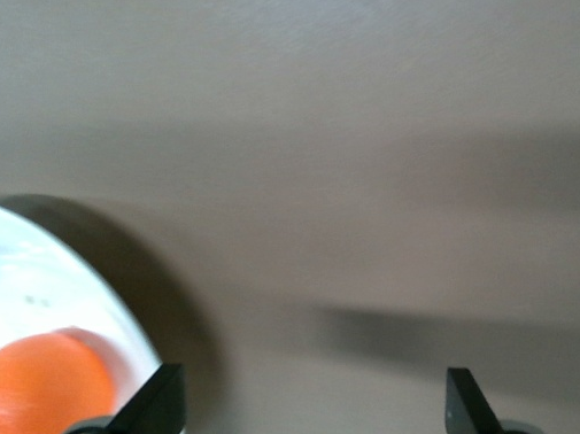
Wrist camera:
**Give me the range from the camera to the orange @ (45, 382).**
It's about 222 mm away.

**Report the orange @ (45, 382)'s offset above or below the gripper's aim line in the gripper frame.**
You need 31 mm down.

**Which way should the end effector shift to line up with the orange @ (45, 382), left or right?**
My answer: left.

